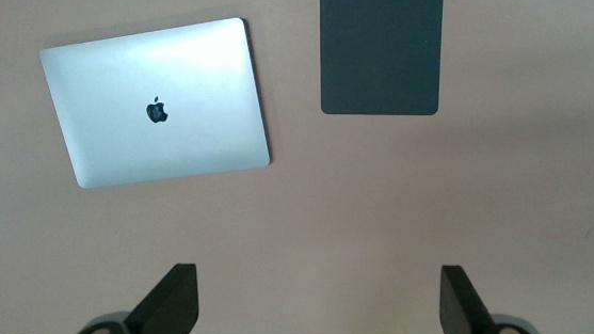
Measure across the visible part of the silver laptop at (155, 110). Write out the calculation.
Physical span ~ 20.9 cm
Edges: (143, 34), (166, 177)
Apparent span = sqrt((166 - 143)**2 + (177 - 34)**2) = 145 px
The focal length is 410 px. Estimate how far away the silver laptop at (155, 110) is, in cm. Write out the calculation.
Distance = focal length * physical span / apparent span = 410 * 20.9 / 145 = 59.1 cm
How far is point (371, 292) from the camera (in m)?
0.65
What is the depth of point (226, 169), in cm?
60.9
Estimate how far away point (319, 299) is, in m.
0.66
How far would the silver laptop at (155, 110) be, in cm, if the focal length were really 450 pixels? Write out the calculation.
Distance = focal length * physical span / apparent span = 450 * 20.9 / 145 = 64.9 cm
